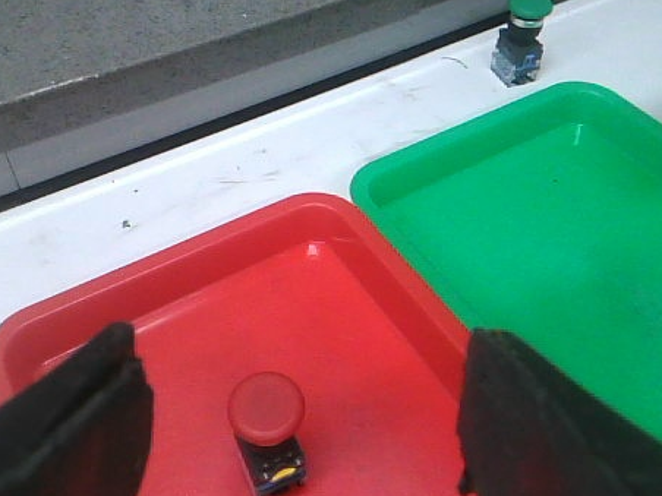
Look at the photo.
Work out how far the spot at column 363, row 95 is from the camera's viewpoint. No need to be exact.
26 inches.
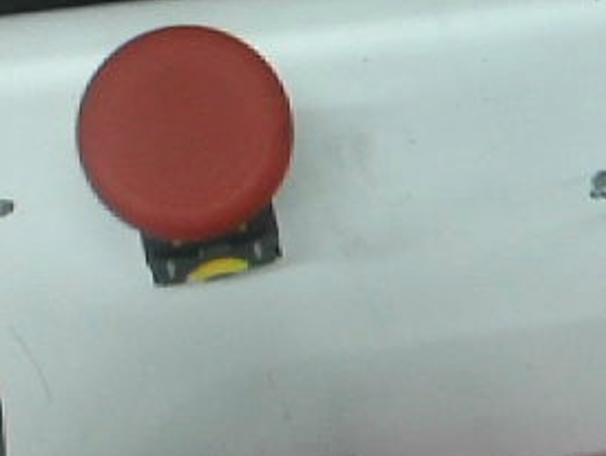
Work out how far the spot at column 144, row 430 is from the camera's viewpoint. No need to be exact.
10 inches.
